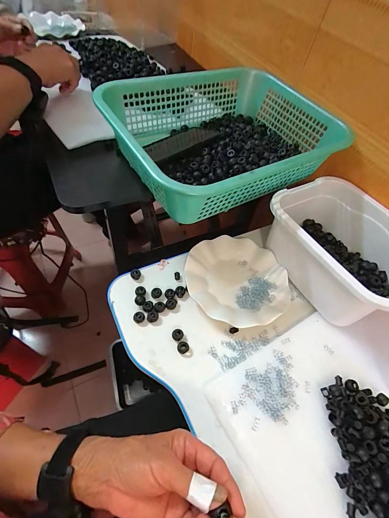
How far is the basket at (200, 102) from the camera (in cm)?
47.4
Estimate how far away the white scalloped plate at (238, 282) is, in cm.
46.3
